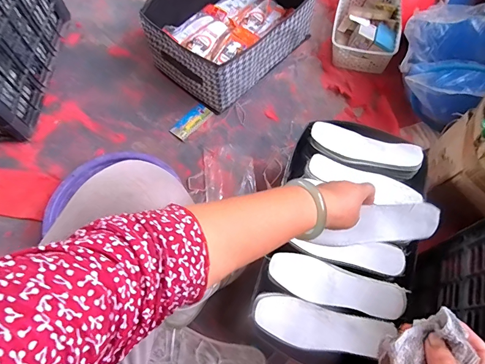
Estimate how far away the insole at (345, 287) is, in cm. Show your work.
Opposite edges: (268, 265), (405, 310)
True span ≈ 25.0 cm
Span in the image = √((405 − 268)² + (310 − 265)²) = 144 px
Focal length ≈ 340 px
Depth = focal length × true span / span in the image = 340 × 25.0 / 144 = 59.0 cm
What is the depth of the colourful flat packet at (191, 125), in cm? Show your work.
Opposite edges: (174, 136), (207, 108)
True span ≈ 12.0 cm
Span in the image = √((207 − 174)² + (136 − 108)²) = 43 px
Depth = focal length × true span / span in the image = 340 × 12.0 / 43 = 94.9 cm
